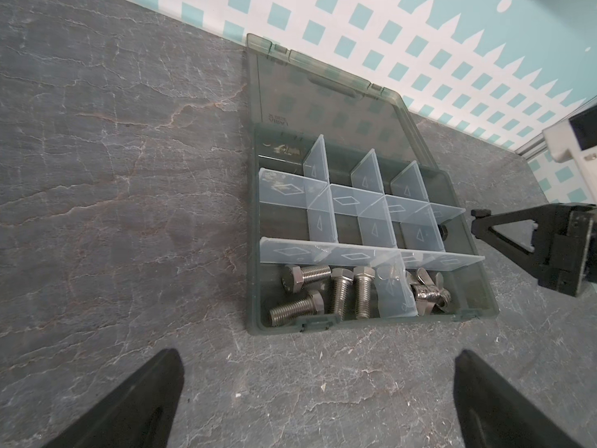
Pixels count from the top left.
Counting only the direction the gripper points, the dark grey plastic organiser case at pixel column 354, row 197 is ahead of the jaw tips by two hundred twenty-three millimetres.
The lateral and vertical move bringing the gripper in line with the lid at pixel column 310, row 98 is zero millimetres left and forty-two millimetres up.
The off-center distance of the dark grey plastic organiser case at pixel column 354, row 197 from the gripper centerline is forty-nine millimetres right.
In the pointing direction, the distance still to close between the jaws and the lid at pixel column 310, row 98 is three hundred ninety-two millimetres.
